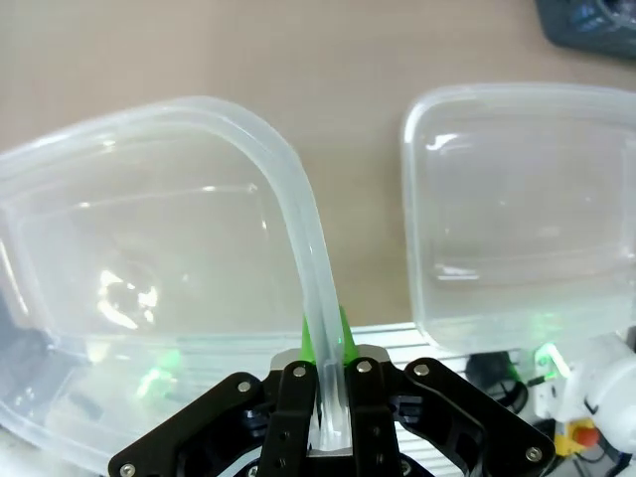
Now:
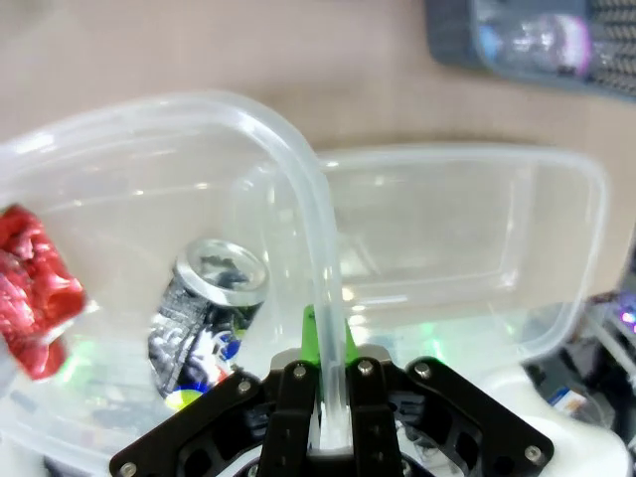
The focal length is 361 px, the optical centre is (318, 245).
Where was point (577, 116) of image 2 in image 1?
out of view
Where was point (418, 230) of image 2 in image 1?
[552, 194]
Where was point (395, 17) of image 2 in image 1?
[511, 0]
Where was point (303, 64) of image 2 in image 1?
[443, 33]
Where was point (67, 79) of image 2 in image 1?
[205, 39]
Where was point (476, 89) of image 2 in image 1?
[583, 64]
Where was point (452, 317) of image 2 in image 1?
[582, 294]
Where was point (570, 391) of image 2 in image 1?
out of view
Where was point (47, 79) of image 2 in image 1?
[181, 38]
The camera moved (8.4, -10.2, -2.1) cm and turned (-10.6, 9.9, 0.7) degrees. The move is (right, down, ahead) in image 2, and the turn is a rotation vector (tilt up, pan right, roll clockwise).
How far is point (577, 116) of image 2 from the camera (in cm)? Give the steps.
In image 1: out of view, so can't triangulate
Depth ≈ 31.1 cm
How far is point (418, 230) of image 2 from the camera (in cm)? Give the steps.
In image 1: (552, 194)
Lens distortion: too large to triangulate
Depth ≈ 36.5 cm
